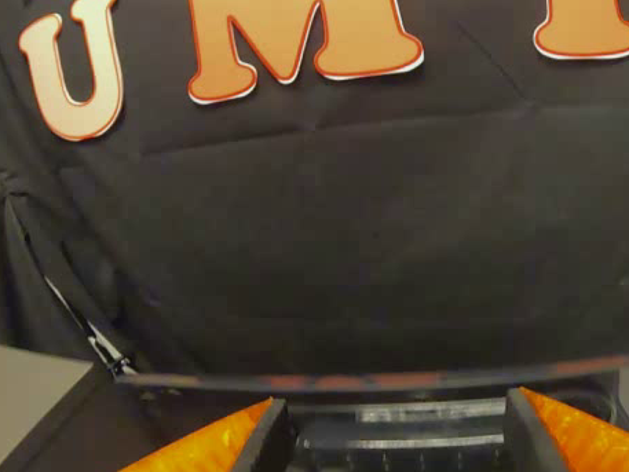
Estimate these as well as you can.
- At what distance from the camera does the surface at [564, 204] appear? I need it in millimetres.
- Roughly 588 millimetres.
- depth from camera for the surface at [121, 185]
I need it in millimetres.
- Looks like 826 millimetres.
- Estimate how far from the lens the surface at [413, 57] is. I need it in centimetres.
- Looks like 56.0 centimetres.
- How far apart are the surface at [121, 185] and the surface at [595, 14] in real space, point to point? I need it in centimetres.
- Looks like 87.3 centimetres.
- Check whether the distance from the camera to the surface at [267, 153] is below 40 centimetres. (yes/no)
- no
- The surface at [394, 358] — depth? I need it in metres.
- About 0.811 metres from the camera.
